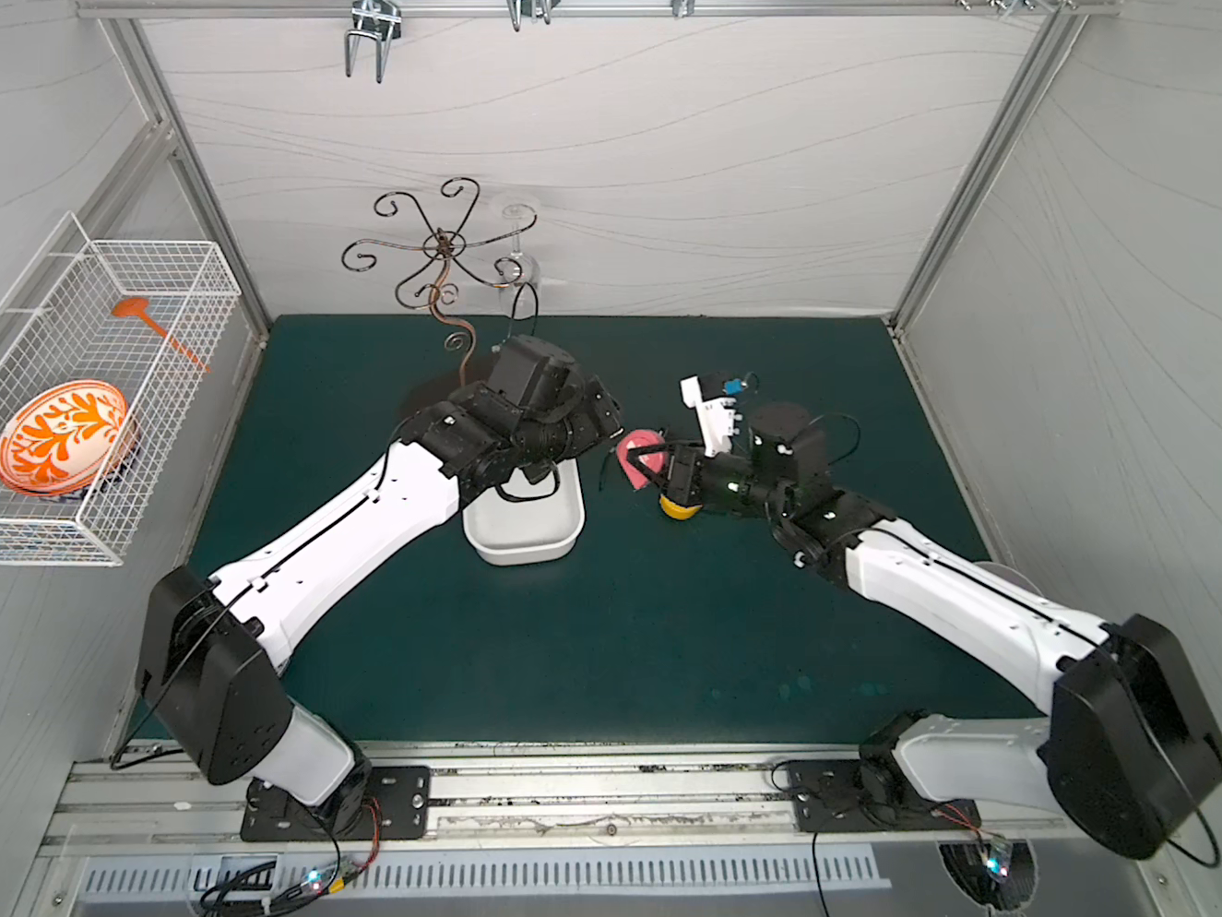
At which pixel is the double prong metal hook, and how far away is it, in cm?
(375, 14), 79.3 cm
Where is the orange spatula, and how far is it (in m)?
(135, 306), 0.794 m
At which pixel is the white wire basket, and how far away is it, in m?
(52, 445), 0.643 m
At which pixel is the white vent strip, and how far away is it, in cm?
(105, 872), 70.6 cm
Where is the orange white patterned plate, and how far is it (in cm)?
(53, 433), 64.4 cm
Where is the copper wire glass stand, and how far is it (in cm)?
(447, 249), 88.2 cm
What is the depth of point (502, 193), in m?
0.917
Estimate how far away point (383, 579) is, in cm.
50.8
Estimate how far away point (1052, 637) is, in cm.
46.1
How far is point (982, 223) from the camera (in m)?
1.068
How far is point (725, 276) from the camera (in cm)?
120.8
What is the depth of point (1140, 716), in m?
0.467
